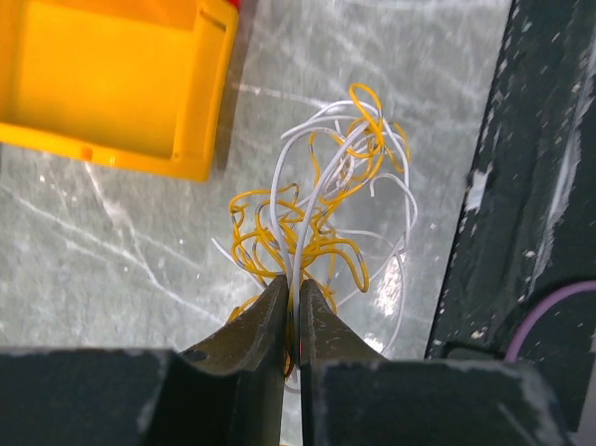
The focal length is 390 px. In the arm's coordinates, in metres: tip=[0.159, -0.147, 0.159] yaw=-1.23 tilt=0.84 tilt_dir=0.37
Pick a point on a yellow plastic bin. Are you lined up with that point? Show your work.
Yellow plastic bin: at (106, 82)
Going straight down, the gripper lands at: (296, 287)
Offset right in the picture: about -0.158 m
Offset up in the picture: about 0.130 m
Picture right, in the arm's axes = (cos(yaw), sin(yaw)) = (cos(-1.23), sin(-1.23)) = (0.334, -0.942)
Picture up, in the arm's axes = (-sin(yaw), cos(yaw)) = (0.942, 0.334)
Move = offset right * picture right + offset up * picture up = -0.158 * (0.334, -0.942) + 0.130 * (0.942, 0.334) = (0.070, 0.192) m
Target = tip + move = (0.159, -0.147) + (0.070, 0.192) = (0.229, 0.045) m
Distance to move = sqrt(0.070^2 + 0.192^2) = 0.204 m
Lined up (within 0.02 m)? 0.204 >= 0.02, so no
